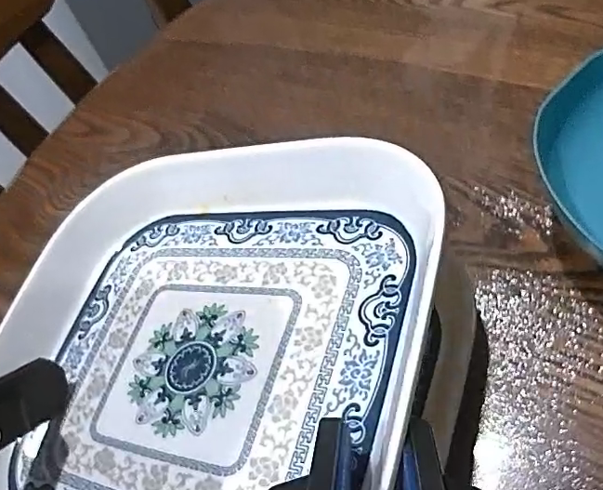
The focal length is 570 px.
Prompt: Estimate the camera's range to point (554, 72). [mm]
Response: 246mm.

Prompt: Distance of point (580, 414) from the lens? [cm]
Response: Somewhere near 15.4cm.

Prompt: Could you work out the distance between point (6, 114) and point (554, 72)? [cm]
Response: 41.7cm or so.

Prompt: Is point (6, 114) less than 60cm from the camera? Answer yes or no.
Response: yes

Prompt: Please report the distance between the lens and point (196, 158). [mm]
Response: 201mm or so.

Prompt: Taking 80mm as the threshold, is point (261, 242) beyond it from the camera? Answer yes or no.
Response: yes

